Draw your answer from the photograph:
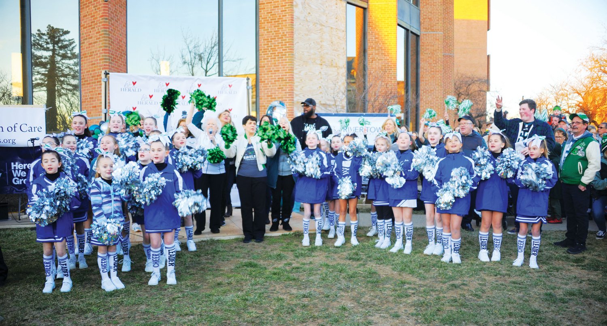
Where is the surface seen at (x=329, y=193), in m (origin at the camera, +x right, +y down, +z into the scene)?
(0.45, 0.53, 7.84)

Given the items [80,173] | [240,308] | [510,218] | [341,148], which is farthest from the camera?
[510,218]

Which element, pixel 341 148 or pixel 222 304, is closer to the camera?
pixel 222 304

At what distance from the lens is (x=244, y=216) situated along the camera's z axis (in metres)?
7.66

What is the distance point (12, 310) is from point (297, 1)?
445 inches

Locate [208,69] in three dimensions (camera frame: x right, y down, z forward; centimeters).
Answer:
(-275, -271, 1334)

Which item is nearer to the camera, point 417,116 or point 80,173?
point 80,173

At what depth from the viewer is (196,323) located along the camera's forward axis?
4219mm

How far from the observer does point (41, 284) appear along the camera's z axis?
545 cm

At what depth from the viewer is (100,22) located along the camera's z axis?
1117 centimetres

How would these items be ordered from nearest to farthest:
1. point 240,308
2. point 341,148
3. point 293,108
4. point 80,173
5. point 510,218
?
point 240,308 → point 80,173 → point 341,148 → point 510,218 → point 293,108

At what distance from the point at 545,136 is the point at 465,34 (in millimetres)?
45142

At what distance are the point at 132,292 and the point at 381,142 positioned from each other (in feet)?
13.4

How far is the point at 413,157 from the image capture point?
267 inches

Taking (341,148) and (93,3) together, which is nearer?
(341,148)

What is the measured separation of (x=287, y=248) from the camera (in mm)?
7234

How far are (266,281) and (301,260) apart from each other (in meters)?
1.07

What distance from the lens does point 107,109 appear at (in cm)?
978

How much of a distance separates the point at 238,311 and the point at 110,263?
5.86ft

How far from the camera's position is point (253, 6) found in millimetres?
13922

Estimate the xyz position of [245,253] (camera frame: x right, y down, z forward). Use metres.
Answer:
(-0.86, 1.35, 6.88)

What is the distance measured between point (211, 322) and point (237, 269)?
5.81ft

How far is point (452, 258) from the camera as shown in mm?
6371
